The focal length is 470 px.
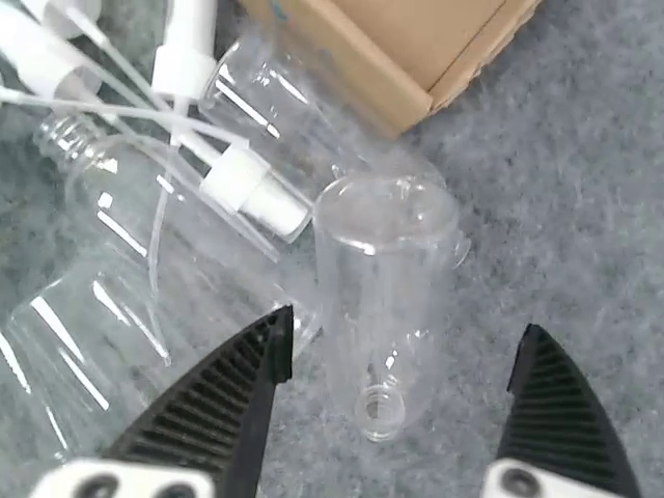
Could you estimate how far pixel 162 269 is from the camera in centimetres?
19.9

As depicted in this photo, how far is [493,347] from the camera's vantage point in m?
0.212

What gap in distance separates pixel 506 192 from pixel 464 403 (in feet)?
0.317

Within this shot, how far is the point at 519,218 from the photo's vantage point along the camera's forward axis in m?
0.213

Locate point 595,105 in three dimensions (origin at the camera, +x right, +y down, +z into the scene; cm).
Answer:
(11.7, -6.7, 21.7)

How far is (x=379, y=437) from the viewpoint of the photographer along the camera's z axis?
0.207 metres

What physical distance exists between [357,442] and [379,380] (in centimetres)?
2.8

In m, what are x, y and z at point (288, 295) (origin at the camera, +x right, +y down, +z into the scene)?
(-0.023, 0.020, 0.204)

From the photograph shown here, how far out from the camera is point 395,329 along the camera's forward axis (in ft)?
0.682

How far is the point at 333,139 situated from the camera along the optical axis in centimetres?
20.5

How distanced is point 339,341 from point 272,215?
0.207ft

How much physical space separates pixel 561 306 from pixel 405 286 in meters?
0.073

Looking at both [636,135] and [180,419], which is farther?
[636,135]

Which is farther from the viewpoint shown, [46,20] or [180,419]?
[46,20]

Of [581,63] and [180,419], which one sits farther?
[581,63]

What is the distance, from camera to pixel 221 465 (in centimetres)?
8.1

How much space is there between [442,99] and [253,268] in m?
0.103

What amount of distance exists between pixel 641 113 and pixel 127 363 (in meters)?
0.257

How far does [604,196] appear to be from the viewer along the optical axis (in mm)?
217

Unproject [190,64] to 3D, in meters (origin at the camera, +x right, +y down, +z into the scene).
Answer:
(-0.062, -0.075, 0.192)

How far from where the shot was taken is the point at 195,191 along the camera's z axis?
0.201 meters
